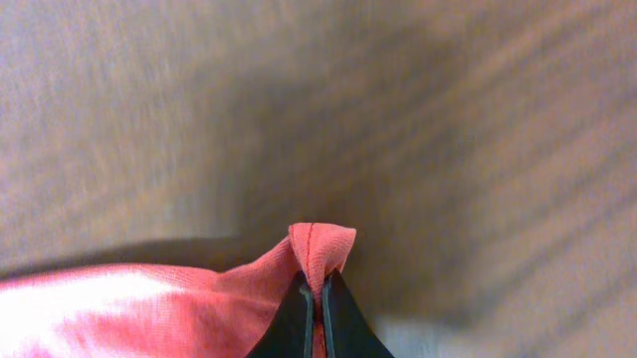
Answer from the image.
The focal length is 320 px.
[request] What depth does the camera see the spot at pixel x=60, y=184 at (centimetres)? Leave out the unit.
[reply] 10.9
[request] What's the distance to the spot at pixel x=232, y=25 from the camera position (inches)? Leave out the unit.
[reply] 4.2
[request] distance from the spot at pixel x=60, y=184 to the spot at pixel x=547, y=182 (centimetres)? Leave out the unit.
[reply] 15.9
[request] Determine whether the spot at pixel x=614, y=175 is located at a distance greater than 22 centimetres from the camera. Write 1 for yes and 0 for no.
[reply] 0
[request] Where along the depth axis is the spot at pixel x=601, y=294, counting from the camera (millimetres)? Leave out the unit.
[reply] 96
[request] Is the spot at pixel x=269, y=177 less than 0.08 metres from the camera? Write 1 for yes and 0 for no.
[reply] 0
